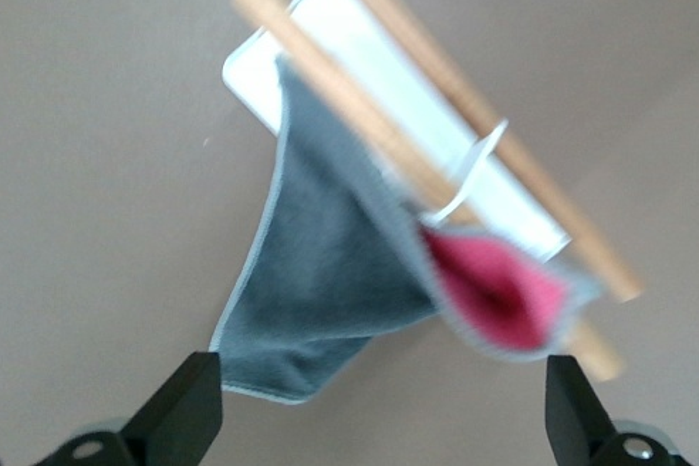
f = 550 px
Operator: How far am I from the towel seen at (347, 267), measured at the fingertips?
Robot: 0.185m
